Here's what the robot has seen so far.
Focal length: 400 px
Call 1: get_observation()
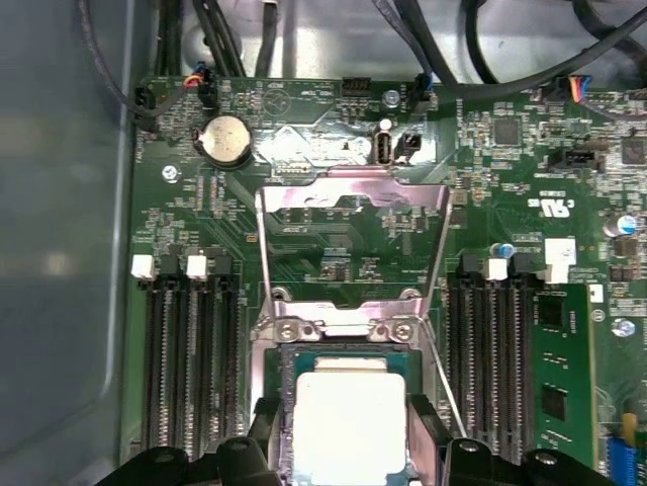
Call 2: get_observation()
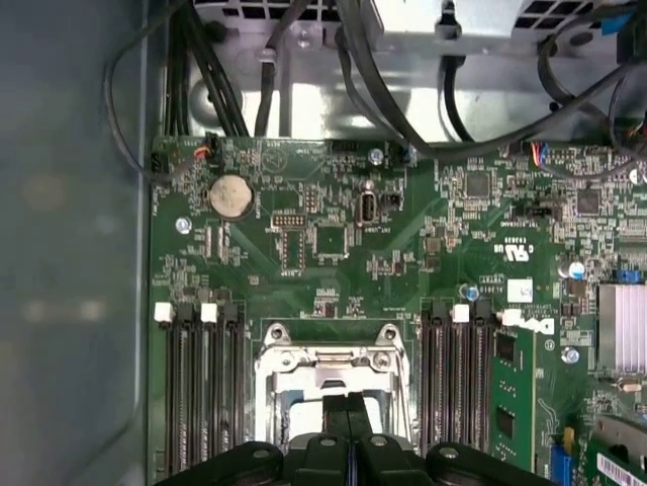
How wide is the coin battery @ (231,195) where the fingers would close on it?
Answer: 0.022 m
